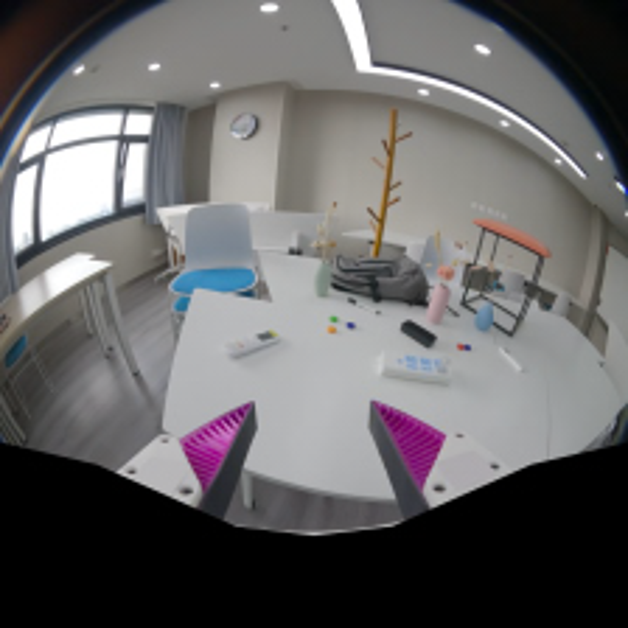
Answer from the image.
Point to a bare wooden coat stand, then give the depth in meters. (x=391, y=175), 1.33 meters
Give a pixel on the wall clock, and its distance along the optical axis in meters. (x=245, y=124), 2.21 meters
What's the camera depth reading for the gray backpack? ~1.05 meters
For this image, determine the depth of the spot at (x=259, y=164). ~2.48 meters
